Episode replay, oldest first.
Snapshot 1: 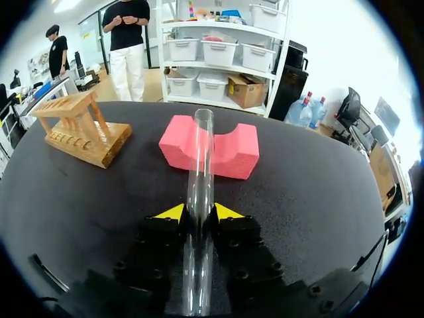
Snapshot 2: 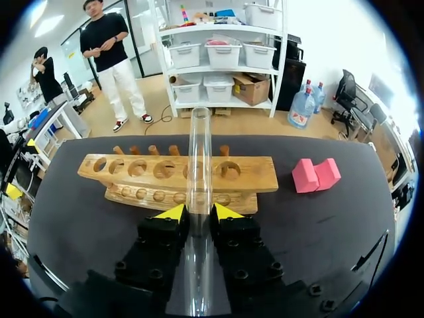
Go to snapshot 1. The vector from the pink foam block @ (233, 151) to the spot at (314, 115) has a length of 195.4 cm.
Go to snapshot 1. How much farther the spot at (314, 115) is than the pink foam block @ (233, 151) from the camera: 123.3 cm.
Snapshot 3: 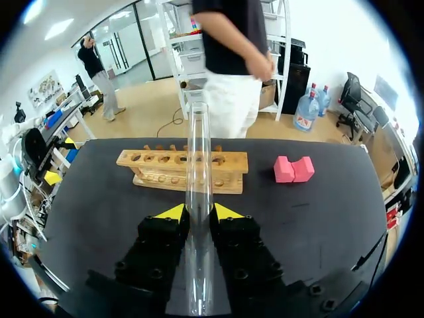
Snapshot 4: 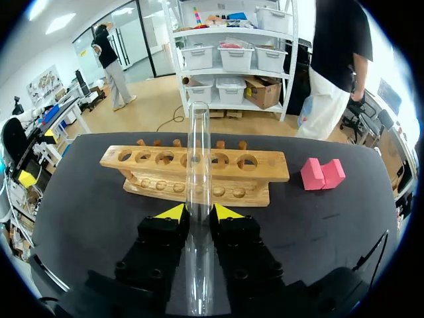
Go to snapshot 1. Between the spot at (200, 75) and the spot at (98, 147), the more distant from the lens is the spot at (200, 75).
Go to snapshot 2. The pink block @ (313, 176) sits 15.9 cm from the camera.
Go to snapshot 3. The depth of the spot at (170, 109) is 197.2 cm.
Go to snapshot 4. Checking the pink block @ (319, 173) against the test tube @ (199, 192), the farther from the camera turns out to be the pink block.
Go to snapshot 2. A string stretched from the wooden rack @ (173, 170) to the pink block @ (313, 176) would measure 19.4 cm.
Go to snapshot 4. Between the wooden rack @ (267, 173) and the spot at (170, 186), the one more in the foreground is the wooden rack @ (267, 173).
